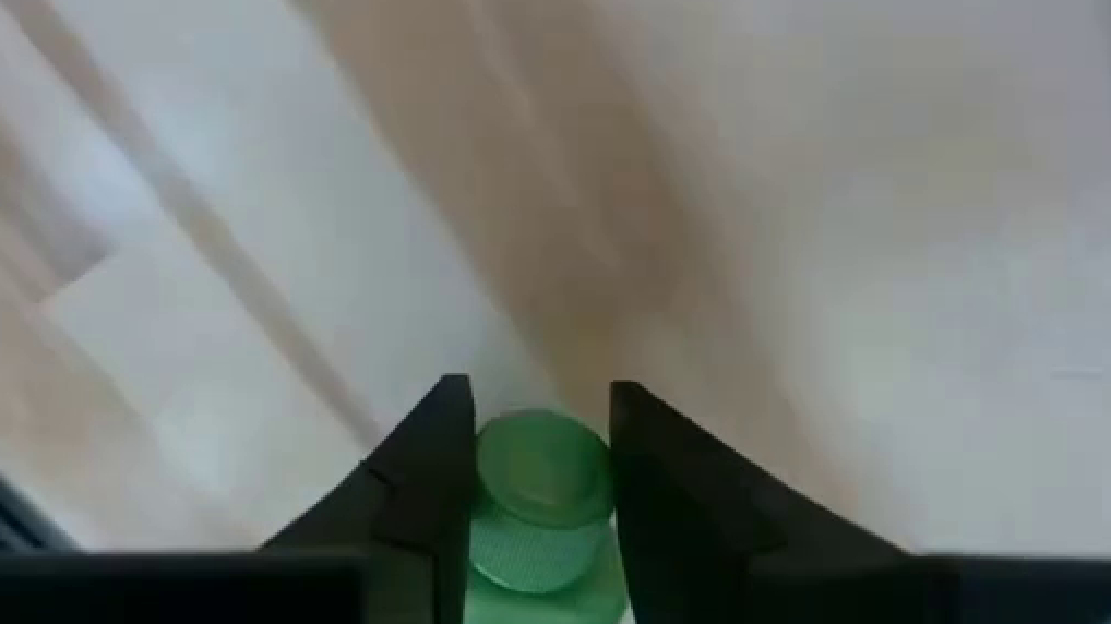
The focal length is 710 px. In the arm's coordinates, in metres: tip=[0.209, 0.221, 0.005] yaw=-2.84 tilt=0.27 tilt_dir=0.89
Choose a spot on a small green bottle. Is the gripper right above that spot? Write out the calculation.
Small green bottle: at (538, 526)
Spot straight below the gripper: (545, 409)
Offset right in the image ≈ 0.002 m
Offset up in the image ≈ -0.002 m
Image right, in the arm's axes = (cos(yaw), sin(yaw)) = (cos(-2.84), sin(-2.84)) = (-0.955, -0.297)
Image up, in the arm's axes = (-sin(yaw), cos(yaw)) = (0.297, -0.955)
Move = offset right × image right + offset up × image up = 0.002 × (-0.955, -0.297) + (-0.002) × (0.297, -0.955) = (-0.003, 0.001) m
Goal = tip + move = (0.209, 0.221) + (-0.003, 0.001) = (0.206, 0.222) m
Length of the move = √((-0.003)² + 0.001²) = 0.003 m
Lined up (within 0.02 m)? 0.003 < 0.02, so yes
